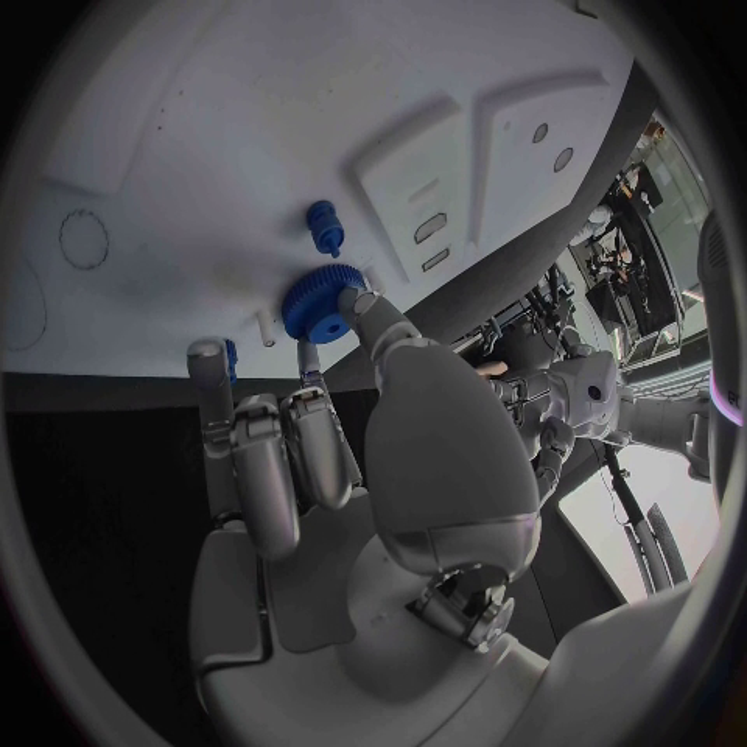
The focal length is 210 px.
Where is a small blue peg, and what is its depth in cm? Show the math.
Position in the image: (324, 226)
Endpoints: (314, 202), (337, 257)
Span in pixels = √((337 − 314)² + (257 − 202)²) = 60 px
Physical span ≈ 2.4 cm
Distance from the camera = focal length × physical span / span in pixels = 210 × 2.4 / 60 = 8.4 cm
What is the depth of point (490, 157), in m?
0.080
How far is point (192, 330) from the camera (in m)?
0.099
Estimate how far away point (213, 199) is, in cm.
5.4
